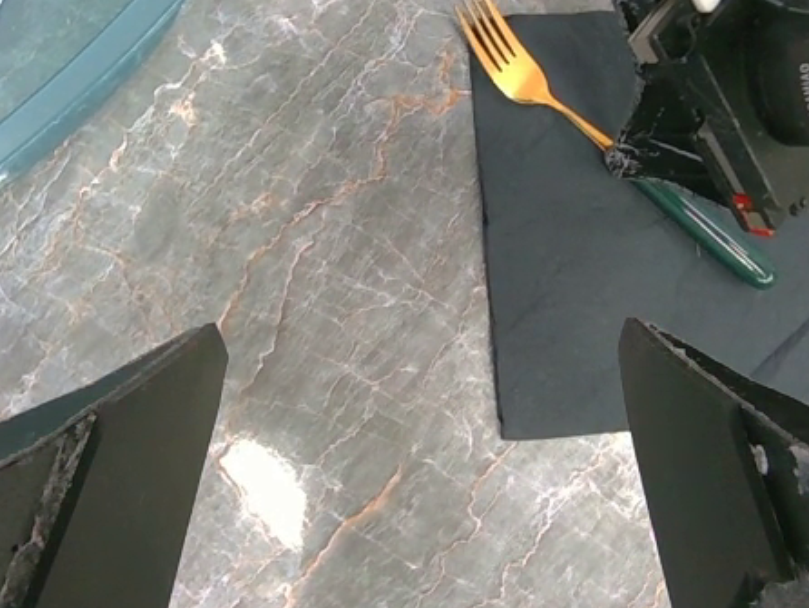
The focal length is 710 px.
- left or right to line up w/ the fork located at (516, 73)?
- Confirmed: right.
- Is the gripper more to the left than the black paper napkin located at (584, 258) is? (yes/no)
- yes
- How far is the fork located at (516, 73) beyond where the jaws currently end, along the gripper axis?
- Around 0.193 m forward.
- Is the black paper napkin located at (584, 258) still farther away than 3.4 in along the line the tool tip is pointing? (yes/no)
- yes
